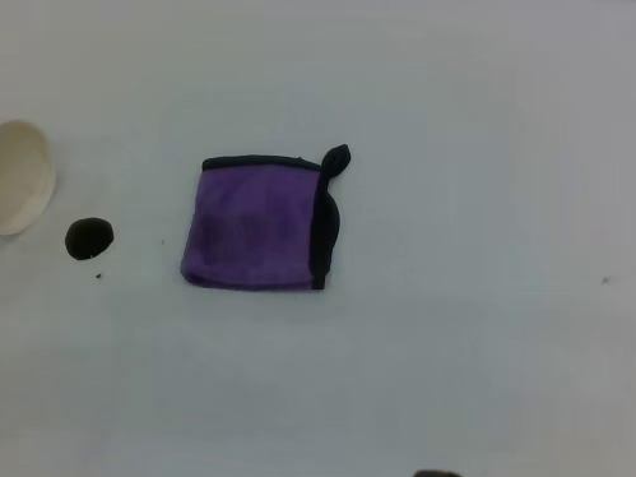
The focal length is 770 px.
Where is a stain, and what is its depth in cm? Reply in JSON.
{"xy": [89, 236], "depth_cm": 61.2}
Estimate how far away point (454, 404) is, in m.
0.515
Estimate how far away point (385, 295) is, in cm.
56.4
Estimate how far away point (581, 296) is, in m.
0.553
